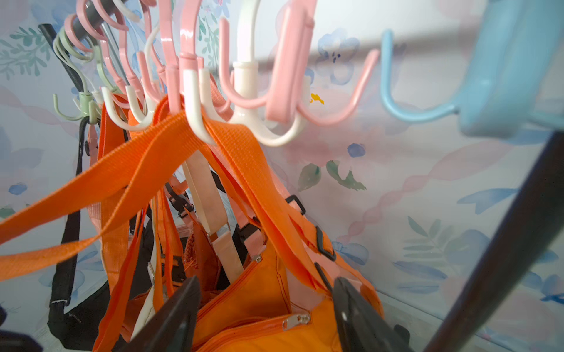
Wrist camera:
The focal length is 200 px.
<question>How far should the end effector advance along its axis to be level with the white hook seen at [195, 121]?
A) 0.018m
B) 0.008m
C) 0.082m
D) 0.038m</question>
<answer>D</answer>
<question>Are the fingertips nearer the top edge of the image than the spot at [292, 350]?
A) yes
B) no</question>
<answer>A</answer>
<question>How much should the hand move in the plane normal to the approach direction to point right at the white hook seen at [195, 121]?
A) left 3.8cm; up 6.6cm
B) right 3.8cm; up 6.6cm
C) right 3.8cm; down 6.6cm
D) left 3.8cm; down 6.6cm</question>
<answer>A</answer>
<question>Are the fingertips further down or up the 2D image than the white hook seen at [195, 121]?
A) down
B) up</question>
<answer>A</answer>
